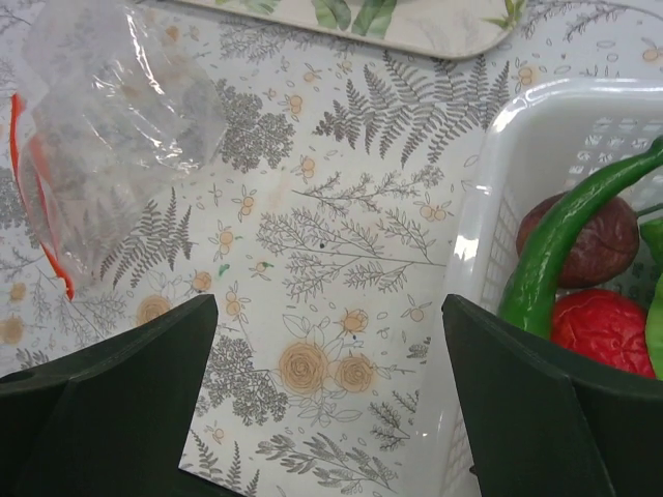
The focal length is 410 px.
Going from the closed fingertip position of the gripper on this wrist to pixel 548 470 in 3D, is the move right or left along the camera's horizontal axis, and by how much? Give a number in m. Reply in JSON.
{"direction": "right", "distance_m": 0.043}

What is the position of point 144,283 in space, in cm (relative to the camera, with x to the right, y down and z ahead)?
(-17.2, 2.8, 37.1)

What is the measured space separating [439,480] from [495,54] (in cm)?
29.1

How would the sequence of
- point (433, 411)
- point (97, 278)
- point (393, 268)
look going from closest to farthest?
point (433, 411) → point (393, 268) → point (97, 278)

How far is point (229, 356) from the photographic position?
0.337 meters

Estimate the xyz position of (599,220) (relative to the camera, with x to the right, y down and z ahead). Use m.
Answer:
(0.143, -0.018, 0.216)

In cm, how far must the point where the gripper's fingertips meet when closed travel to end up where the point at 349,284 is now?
16.7

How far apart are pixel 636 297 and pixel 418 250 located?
0.461ft

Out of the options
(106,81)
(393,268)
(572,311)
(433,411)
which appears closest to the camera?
(433,411)

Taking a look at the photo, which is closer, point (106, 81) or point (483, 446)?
point (483, 446)

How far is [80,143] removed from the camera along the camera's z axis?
16.48 inches

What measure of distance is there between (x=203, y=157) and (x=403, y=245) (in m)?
0.200

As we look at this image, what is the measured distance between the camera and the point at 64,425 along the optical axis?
6.7cm

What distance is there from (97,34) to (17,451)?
1.646 feet

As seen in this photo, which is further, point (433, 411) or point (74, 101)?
point (74, 101)

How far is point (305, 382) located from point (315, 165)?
17.5 cm

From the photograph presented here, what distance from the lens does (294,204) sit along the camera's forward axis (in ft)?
1.108

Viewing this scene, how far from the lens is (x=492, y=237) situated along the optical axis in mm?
194

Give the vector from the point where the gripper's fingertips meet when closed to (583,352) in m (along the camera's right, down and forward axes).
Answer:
(0.130, 0.032, 0.056)

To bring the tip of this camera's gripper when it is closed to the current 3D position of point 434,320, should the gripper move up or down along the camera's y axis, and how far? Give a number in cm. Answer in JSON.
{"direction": "down", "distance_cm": 2.9}

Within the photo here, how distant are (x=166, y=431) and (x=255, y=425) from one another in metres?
0.235

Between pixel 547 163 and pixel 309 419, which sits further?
pixel 309 419

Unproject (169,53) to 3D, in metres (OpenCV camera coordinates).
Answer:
(-0.161, -0.198, 0.399)

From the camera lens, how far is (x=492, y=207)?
19.4 cm

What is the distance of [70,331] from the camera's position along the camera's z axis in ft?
1.277

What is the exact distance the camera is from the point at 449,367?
7.48 inches

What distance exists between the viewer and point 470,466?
0.802 feet
